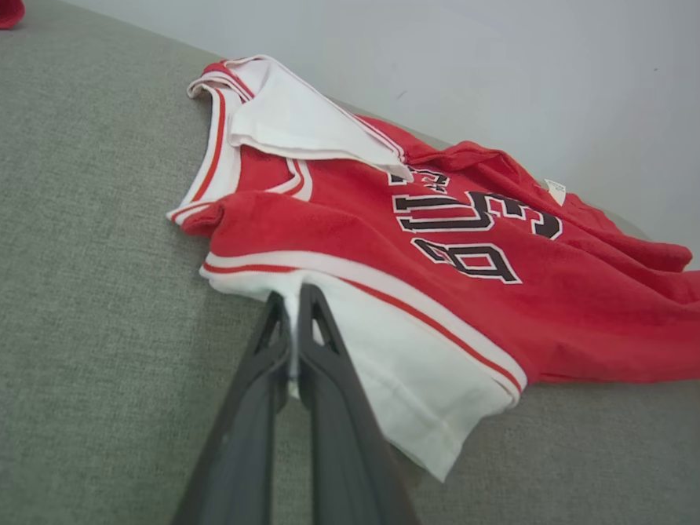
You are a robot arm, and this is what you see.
Question: Straight-line distance, point (x=454, y=399) to the white sleeve at (x=407, y=365), in inches? No need to be exact. Write numbers in words.
Answer: One inch

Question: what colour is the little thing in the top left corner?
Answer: red

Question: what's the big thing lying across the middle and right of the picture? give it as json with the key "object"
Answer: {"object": "sports jersey"}

Question: Please report the distance between the lens and the white sleeve at (x=407, y=365). I need it in inches. No need to be exact. Write numbers in words.
Answer: Six inches

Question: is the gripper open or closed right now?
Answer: closed, pinching something

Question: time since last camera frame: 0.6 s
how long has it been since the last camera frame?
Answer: it's been 0.6 seconds since the last camera frame.

